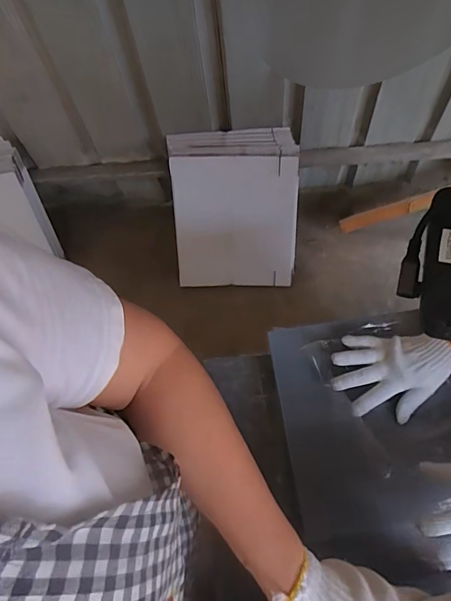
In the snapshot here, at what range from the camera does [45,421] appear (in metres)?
0.18

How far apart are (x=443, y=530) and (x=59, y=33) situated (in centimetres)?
119.4

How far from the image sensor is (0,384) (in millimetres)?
174

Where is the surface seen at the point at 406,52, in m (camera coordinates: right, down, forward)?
(0.473, -0.648, 1.079)

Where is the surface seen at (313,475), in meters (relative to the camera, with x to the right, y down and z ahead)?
(0.127, 0.250, 0.597)

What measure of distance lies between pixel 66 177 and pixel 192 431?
4.238 feet

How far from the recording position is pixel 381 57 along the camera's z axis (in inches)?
43.32

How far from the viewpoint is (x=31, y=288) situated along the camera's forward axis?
0.717 ft

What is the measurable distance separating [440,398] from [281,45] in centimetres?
94.8

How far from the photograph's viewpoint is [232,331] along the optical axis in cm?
156.8

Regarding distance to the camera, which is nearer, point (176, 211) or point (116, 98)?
point (116, 98)

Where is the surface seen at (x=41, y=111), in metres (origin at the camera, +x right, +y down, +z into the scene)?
(-0.522, -0.542, 1.241)

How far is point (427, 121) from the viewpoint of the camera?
49.58 inches

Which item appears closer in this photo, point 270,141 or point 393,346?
point 393,346

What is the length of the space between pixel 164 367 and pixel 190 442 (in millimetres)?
61

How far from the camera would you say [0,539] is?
0.15 metres

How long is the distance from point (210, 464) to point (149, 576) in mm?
112

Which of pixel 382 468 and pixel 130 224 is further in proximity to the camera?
pixel 130 224

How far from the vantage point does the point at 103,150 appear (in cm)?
133.8

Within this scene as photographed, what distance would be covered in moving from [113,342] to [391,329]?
1.641 feet

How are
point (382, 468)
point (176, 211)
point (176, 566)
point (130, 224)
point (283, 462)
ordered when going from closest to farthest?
point (176, 566) < point (382, 468) < point (283, 462) < point (176, 211) < point (130, 224)

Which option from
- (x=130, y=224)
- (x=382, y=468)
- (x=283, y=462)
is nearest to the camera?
(x=382, y=468)

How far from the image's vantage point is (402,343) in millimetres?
624
